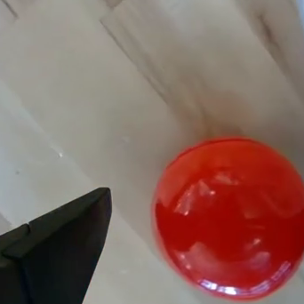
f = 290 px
What side-to-side motion aligns the claw with the shiny red ball near (232,217)?
Answer: Should be 0.002 m right.
